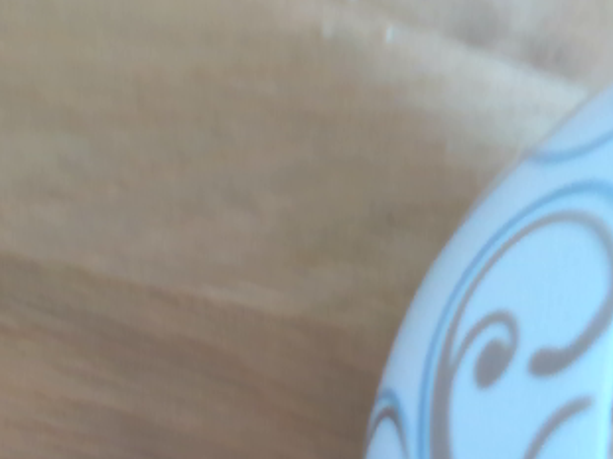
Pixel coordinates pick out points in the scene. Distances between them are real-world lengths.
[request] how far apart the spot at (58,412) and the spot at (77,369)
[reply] 0.006 metres
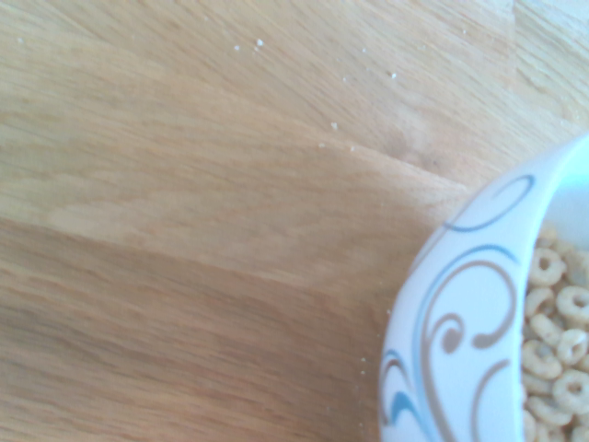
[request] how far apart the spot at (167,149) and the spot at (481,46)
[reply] 0.140 metres
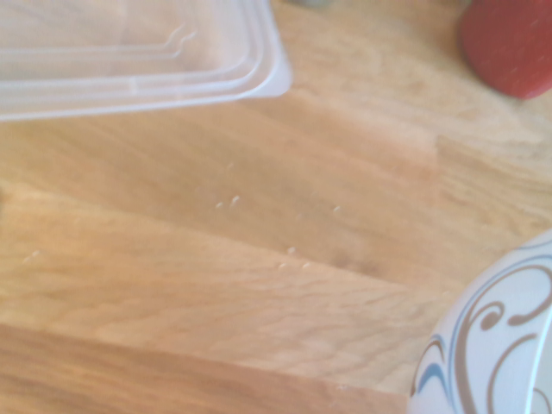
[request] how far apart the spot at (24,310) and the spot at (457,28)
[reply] 0.309 metres
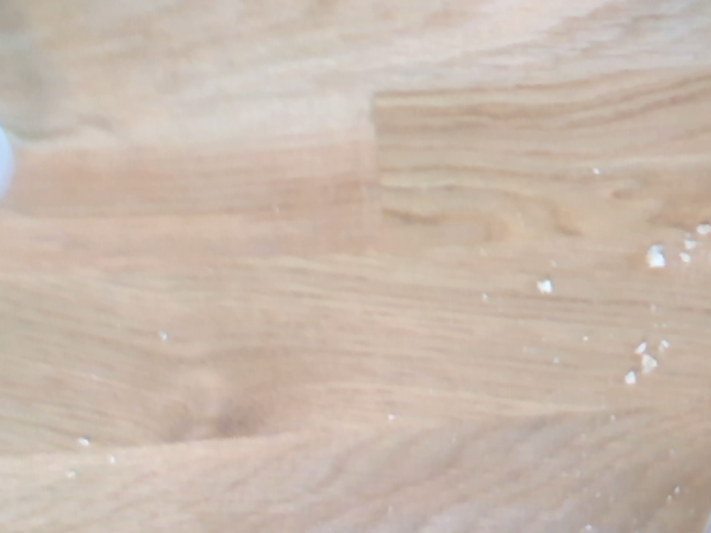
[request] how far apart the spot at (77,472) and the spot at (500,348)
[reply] 0.120 metres
